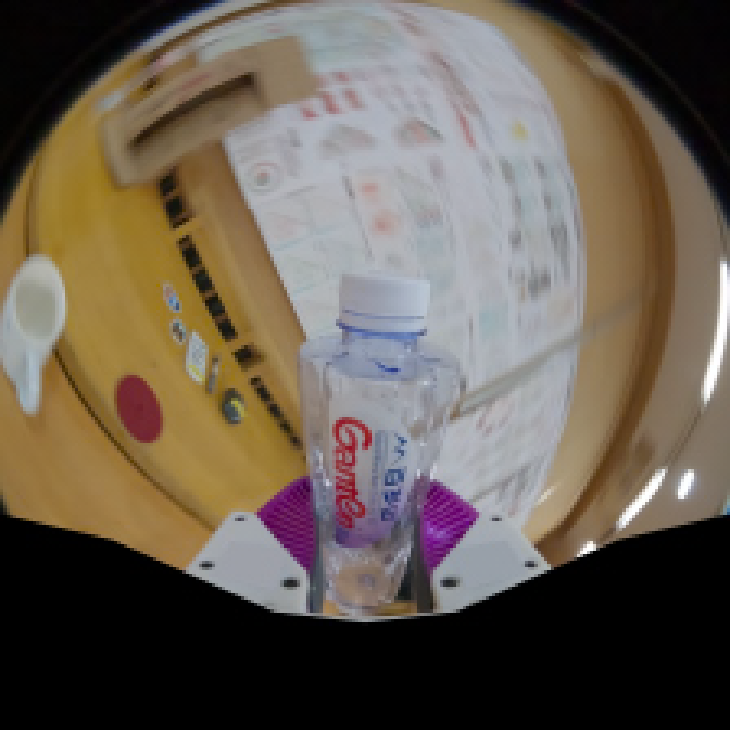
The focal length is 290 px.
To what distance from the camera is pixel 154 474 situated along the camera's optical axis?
27.1 cm

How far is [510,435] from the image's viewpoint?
129.2cm

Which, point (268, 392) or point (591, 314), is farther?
point (591, 314)

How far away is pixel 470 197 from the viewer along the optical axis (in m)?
0.685

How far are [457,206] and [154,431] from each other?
2.816 feet

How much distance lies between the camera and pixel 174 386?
1.229 ft

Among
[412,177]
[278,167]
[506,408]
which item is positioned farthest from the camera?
[506,408]

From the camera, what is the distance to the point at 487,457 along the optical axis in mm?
1331

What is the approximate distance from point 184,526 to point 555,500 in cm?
325.2

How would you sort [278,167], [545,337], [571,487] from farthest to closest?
[571,487] > [545,337] > [278,167]

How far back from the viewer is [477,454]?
4.198 feet

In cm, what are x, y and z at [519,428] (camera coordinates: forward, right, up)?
(129.5, 79.8, -33.4)

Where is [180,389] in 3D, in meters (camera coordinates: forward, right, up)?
(0.392, -0.300, -0.041)

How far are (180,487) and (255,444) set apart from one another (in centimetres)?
31.8

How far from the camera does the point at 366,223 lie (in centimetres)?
66.0

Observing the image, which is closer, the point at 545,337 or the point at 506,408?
the point at 545,337

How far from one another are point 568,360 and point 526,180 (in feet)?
2.966

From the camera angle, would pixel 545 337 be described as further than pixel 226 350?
Yes

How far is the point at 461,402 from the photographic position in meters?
1.050

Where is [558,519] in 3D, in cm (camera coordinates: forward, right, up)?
(295.5, 285.5, -230.0)

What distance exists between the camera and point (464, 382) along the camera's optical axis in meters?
1.004

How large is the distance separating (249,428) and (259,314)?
29.5 cm

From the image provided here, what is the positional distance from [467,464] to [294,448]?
2.857 feet
